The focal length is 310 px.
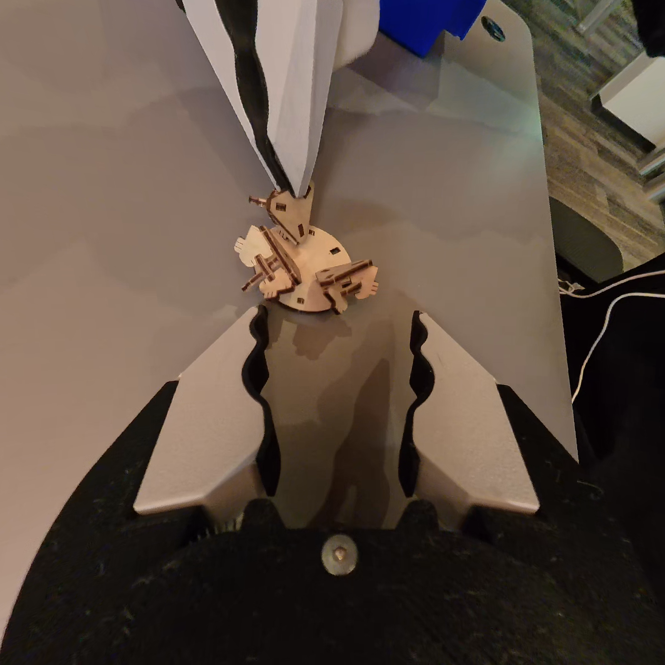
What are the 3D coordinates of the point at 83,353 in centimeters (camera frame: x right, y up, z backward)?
(-9.6, -0.9, -12.4)

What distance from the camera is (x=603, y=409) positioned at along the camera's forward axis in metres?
0.203

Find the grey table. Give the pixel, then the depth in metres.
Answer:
[95, 214], 0.142 metres

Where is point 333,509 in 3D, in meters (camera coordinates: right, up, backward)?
(0.001, -0.080, -0.136)

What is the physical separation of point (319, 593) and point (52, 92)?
22.3 centimetres

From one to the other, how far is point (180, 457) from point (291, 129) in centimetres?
11.4

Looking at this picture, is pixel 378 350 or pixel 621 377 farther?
pixel 621 377

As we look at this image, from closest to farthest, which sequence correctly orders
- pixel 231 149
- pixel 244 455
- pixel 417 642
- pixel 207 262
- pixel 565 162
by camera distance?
pixel 417 642, pixel 244 455, pixel 207 262, pixel 231 149, pixel 565 162

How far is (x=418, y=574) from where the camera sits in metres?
0.046

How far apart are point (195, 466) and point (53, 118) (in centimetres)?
17.7

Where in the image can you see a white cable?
(629, 295)

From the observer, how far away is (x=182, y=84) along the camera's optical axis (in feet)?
0.591

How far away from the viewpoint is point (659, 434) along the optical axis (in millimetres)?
180

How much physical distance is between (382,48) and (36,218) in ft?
0.913

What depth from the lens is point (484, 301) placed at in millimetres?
212

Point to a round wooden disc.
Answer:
(326, 261)

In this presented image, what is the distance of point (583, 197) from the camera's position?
178.9 centimetres

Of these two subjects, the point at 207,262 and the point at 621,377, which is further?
the point at 621,377

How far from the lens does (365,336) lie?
0.559 feet

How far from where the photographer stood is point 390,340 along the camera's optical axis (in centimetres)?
17.5
